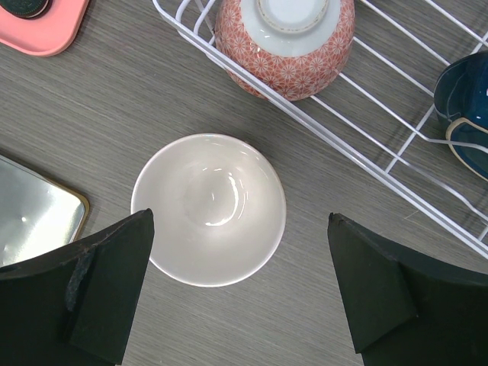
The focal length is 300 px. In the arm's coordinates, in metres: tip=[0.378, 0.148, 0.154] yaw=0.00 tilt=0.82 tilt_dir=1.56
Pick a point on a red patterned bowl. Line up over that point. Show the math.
Red patterned bowl: at (293, 43)
Going straight down, the gripper lands at: (240, 195)
Gap right in the picture ~ 0.036 m
Gap up in the picture ~ 0.111 m
Picture right, in the arm's axes = (cos(yaw), sin(yaw)) = (cos(0.00), sin(0.00)) = (1.000, 0.000)
Picture up, in the arm's axes = (-sin(yaw), cos(yaw)) = (0.000, 1.000)
Move = gap right * picture right + gap up * picture up = 0.036 * (1.000, 0.000) + 0.111 * (0.000, 1.000) = (0.036, 0.111) m
New position = tip + move = (0.378, 0.148) + (0.036, 0.111) = (0.414, 0.259) m
Distance to move = sqrt(0.036**2 + 0.111**2) = 0.117 m
Lined up to begin with (within 0.02 m)? 0.117 >= 0.02, so no
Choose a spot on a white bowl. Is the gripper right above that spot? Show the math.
White bowl: at (212, 192)
Going straight down, the gripper lands at: (240, 195)
Gap right in the picture ~ -0.026 m
Gap up in the picture ~ 0.002 m
Picture right, in the arm's axes = (cos(yaw), sin(yaw)) = (cos(0.00), sin(0.00)) = (1.000, 0.000)
Picture up, in the arm's axes = (-sin(yaw), cos(yaw)) = (0.000, 1.000)
Move = gap right * picture right + gap up * picture up = -0.026 * (1.000, 0.000) + 0.002 * (0.000, 1.000) = (-0.026, 0.002) m
New position = tip + move = (0.378, 0.148) + (-0.026, 0.002) = (0.352, 0.150) m
Distance to move = sqrt((-0.026)**2 + 0.002**2) = 0.026 m
Lined up (within 0.02 m)? 0.026 >= 0.02, so no
